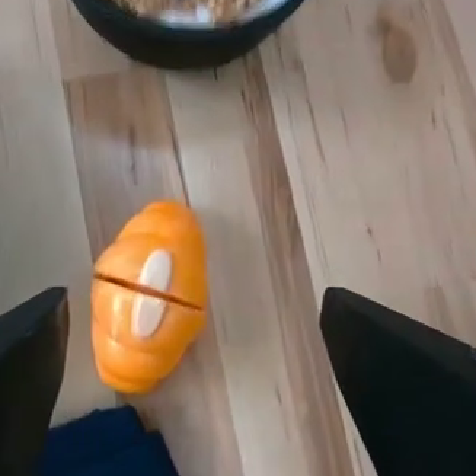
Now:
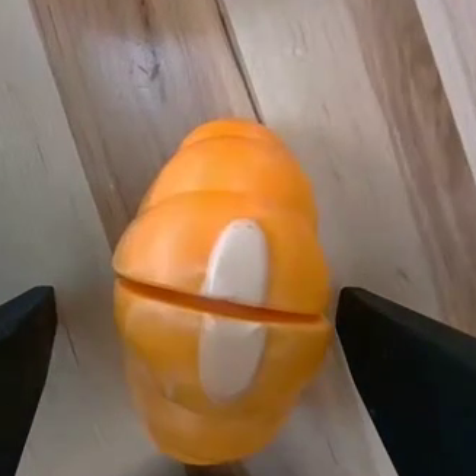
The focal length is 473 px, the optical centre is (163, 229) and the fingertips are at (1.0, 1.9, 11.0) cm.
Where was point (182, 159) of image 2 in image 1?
[139, 217]
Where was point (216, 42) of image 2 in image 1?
[169, 158]
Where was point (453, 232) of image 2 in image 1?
[290, 281]
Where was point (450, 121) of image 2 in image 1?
[295, 219]
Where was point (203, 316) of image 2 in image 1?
[136, 294]
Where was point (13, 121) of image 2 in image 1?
[49, 182]
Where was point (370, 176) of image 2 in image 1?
[246, 243]
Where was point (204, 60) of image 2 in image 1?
[161, 166]
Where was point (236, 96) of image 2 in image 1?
[176, 188]
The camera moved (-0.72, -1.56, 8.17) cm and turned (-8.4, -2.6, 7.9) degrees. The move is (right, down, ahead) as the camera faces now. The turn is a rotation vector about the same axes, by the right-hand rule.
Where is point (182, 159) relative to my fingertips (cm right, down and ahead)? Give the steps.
In image 1: (139, 217)
Lens distortion: small
With the camera's turn undone = (139, 217) rotated by (8.4, 2.6, -7.9) degrees = (154, 149)
Parallax in x = 154 − 182 = -28 px
Pixels from centre = 154 − 163 = -9 px
Depth = (focal length × move right − pixels from centre × move ahead) / parallax = (473 × (-0.72) − (-9) × 8.17) / (-28) = (-340.56 − (-73.53)) / (-28) = -267.03 / (-28) = 9.5 cm
Right of the camera = (x − centre x) × depth / focal length = (182 − 163) × 9.5 / 473 = 0.4 cm
Down from the camera = (y − centre y) × depth / focal length = (159 − 229) × 9.5 / 473 = -1.4 cm
Offset = (right, down, depth) − fingertips = (0.4, -1.4, 9.5) − (1.0, 1.9, 11.0) = (-0.6, -3.3, -1.5) cm
Between the fingers? no
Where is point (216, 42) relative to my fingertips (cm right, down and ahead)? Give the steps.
In image 1: (169, 158)
Lens distortion: small
With the camera's turn undone = (169, 158) rotated by (8.4, 2.6, -7.9) degrees = (176, 83)
Parallax in y = 83 − 42 = 41 px
Pixels from centre = 83 − 229 = -146 px
Depth = (focal length × move down − pixels from centre × move ahead) / parallax = (473 × (-1.56) − (-146) × 8.17) / 41 = (-737.88 − (-1192.82)) / 41 = 454.94 / 41 = 11.1 cm
Right of the camera = (x − centre x) × depth / focal length = (216 − 163) × 11.1 / 473 = 1.2 cm
Down from the camera = (y − centre y) × depth / focal length = (42 − 229) × 11.1 / 473 = -4.4 cm
Offset = (right, down, depth) − fingertips = (1.2, -4.4, 11.1) − (1.0, 1.9, 11.0) = (0.2, -6.3, 0.1) cm
Between the fingers? no
